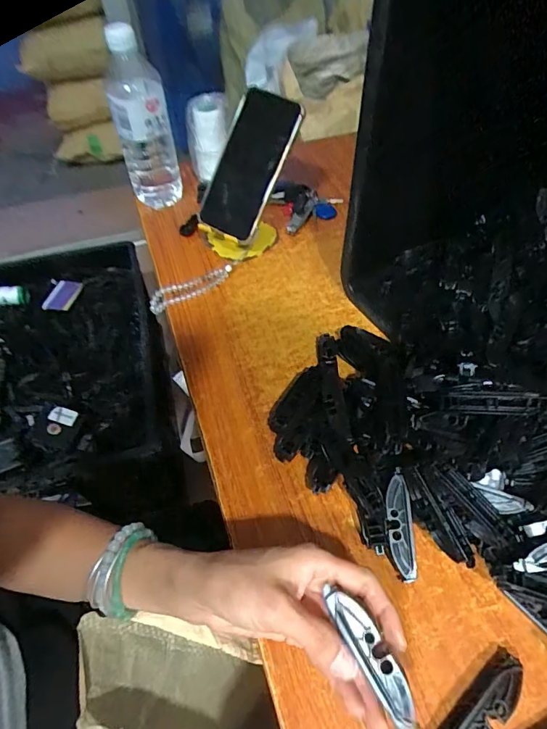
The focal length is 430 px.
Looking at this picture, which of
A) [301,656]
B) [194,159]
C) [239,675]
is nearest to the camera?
[301,656]

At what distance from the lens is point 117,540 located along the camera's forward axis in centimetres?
30.6

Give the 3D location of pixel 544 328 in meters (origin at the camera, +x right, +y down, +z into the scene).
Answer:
(0.255, -0.034, 0.401)

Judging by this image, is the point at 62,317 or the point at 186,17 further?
the point at 186,17

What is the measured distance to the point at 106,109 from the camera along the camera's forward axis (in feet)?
5.601

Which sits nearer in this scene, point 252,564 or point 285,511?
point 252,564

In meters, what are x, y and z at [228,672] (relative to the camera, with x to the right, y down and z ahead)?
(-0.046, 0.313, 0.433)

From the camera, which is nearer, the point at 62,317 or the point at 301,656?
the point at 301,656

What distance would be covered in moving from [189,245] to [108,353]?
17.84 inches

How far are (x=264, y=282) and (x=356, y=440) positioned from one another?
250 mm

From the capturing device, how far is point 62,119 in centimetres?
195.1

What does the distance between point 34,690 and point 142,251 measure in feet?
4.262

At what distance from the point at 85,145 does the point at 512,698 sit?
2307 mm

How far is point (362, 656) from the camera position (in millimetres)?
242

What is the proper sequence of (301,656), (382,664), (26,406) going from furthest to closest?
(26,406) > (301,656) > (382,664)

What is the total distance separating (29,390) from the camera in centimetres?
85.6

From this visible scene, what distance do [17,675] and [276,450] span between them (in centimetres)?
26.1

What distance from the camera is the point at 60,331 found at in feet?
3.248

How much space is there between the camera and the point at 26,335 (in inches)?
38.77

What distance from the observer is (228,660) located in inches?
17.33

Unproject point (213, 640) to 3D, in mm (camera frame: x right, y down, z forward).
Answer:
(-49, 226, 349)

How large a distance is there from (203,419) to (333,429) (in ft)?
0.415

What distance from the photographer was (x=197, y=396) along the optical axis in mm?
430
